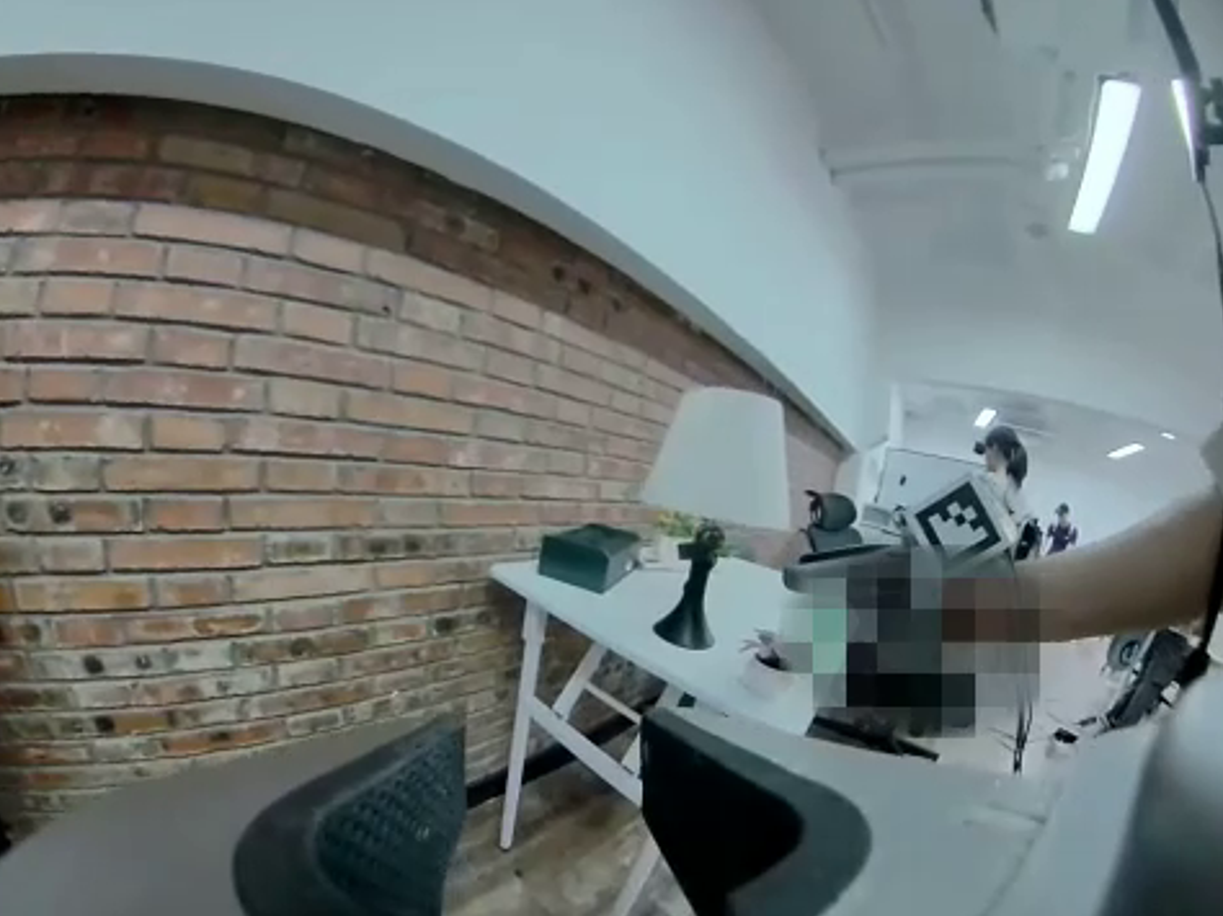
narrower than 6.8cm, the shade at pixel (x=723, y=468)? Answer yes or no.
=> no
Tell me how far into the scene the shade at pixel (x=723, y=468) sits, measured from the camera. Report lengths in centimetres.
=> around 47.0cm
